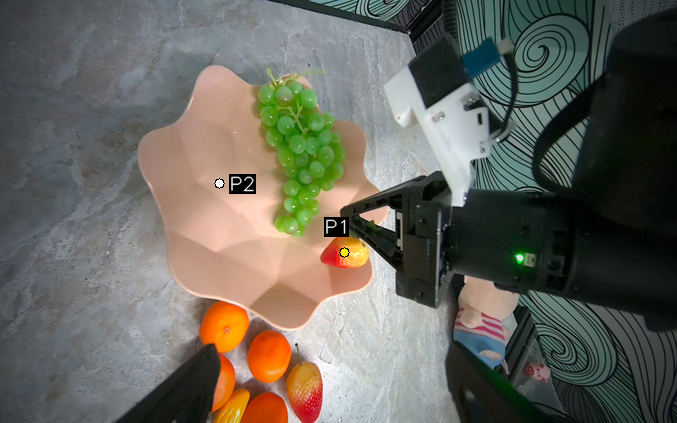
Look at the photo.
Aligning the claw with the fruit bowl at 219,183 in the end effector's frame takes 12 centimeters left and 0 centimeters up.
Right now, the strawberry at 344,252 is 13 centimeters from the gripper tips.
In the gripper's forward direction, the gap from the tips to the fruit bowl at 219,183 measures 18 centimeters.
